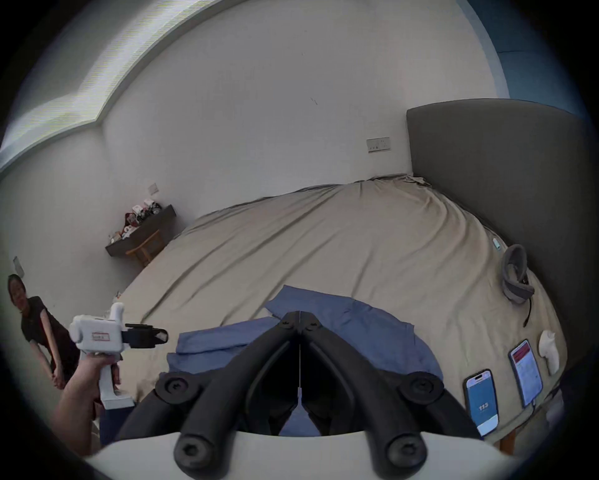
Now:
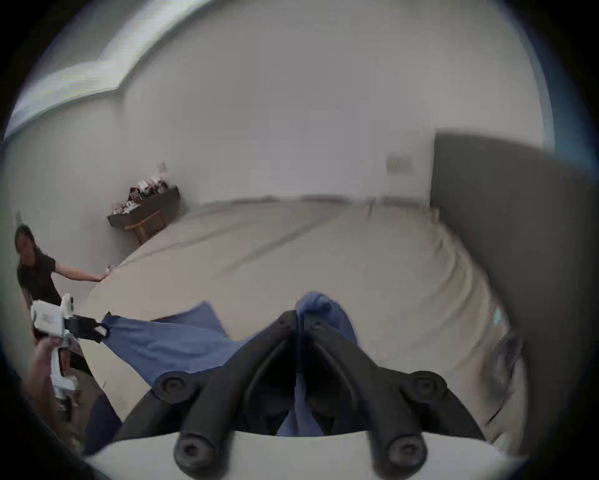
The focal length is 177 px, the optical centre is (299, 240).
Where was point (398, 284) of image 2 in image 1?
[402, 237]
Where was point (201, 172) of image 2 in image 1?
[193, 185]
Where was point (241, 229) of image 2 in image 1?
[246, 227]
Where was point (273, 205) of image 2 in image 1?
[269, 203]
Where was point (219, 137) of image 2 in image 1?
[207, 149]
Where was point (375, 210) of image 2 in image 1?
[365, 186]
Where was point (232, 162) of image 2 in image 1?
[223, 170]
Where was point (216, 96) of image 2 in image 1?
[198, 110]
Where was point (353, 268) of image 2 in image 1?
[360, 233]
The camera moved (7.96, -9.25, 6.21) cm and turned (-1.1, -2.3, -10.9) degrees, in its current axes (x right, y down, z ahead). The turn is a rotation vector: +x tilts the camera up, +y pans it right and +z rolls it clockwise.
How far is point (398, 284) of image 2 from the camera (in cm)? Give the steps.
Same point in image 1: (402, 237)
Lens distortion: too large to triangulate
Depth by eye ≈ 52.5 cm
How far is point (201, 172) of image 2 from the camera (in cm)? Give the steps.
Same point in image 1: (193, 185)
Lens distortion: too large to triangulate
Depth by eye ≈ 137.7 cm
